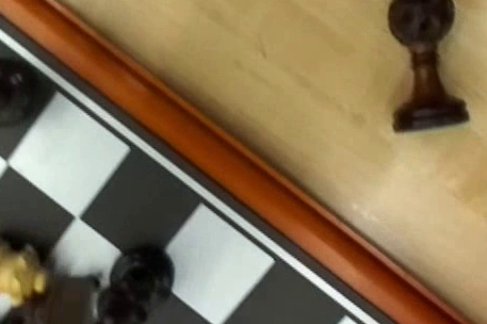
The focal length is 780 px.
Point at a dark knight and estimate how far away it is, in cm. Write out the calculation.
Pixel: (420, 19)
Edge pixels: (387, 22), (455, 14)
Size in pixels = √((455 − 387)² + (22 − 14)²) = 68 px
Real size ≈ 2.6 cm
Distance from the camera = focal length × real size ÷ size in pixels = 780 × 2.6 ÷ 68 = 29.8 cm
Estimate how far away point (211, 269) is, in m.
0.345
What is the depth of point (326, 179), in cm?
34.6
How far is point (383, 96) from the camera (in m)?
0.336
